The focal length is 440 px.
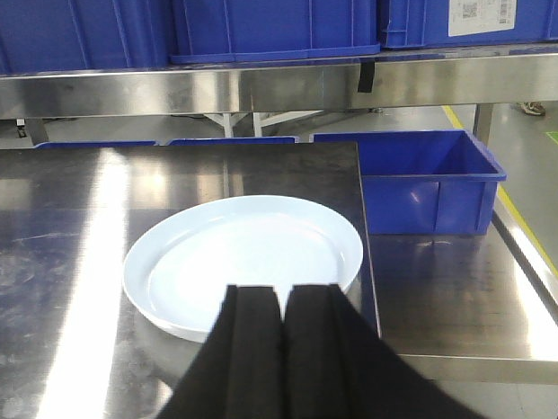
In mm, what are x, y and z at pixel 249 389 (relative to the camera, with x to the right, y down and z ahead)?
(-5, 31, 79)

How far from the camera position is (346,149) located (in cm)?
57.0

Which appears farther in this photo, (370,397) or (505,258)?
(505,258)

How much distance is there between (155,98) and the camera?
2.007 feet

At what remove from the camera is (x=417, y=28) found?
714 millimetres

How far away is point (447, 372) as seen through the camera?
79.1 cm

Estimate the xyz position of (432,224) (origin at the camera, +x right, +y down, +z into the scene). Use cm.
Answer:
(38.2, 3.7, 110.9)

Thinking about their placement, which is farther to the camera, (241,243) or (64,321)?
(241,243)

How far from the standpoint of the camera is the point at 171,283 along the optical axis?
1.128ft

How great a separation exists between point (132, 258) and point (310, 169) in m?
0.25

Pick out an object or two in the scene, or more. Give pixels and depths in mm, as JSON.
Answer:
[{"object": "single blue crate", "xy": [433, 183], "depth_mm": 1058}]

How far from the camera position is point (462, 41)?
716 mm

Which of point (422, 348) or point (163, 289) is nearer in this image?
point (163, 289)

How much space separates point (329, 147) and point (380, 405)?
1.711 feet

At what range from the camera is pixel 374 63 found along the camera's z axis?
0.55 m

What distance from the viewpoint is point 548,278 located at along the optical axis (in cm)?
90.6

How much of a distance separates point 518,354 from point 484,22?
1.815 ft

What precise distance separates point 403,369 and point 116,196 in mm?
466
